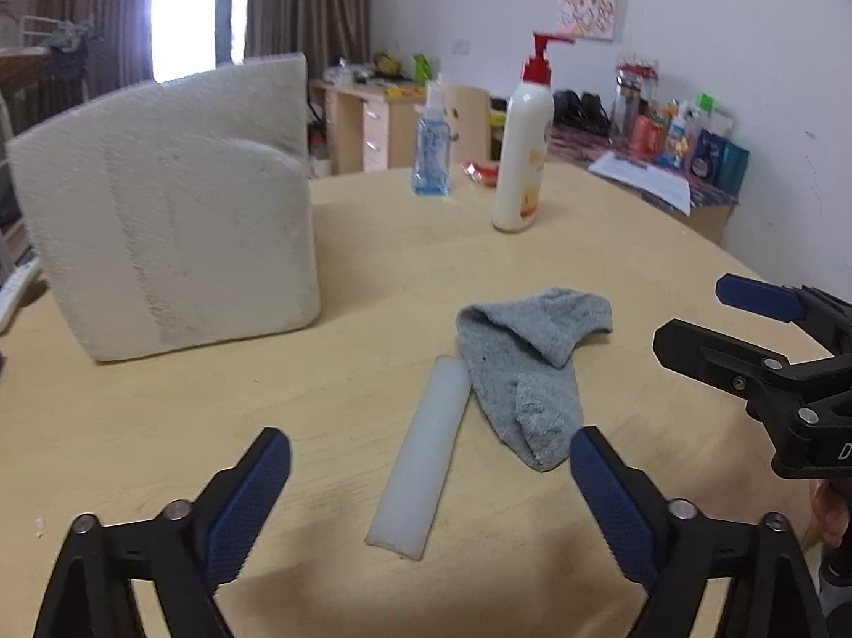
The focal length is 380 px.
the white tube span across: 23 millimeters.
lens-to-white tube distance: 160 millimeters.
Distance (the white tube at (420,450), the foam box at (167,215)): 168 millimeters.
